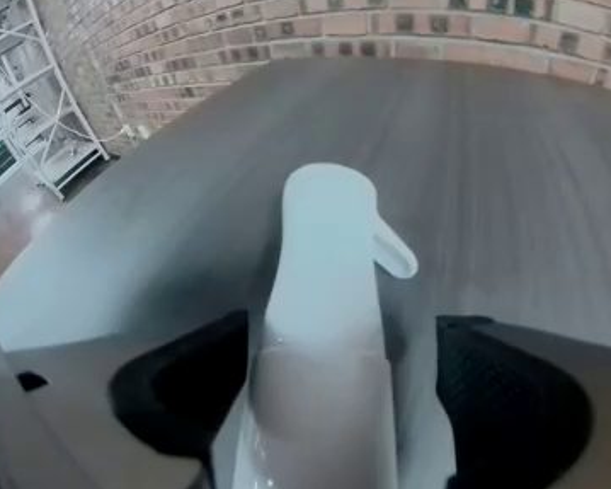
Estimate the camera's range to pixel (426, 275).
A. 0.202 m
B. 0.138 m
B
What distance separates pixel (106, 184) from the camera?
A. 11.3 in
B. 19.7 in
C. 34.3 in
A
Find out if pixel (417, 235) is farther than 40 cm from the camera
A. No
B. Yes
A
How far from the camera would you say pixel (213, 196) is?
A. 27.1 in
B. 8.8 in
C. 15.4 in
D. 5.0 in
B
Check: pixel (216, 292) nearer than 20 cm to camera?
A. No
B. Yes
B
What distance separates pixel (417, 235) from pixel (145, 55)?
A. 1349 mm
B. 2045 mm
A
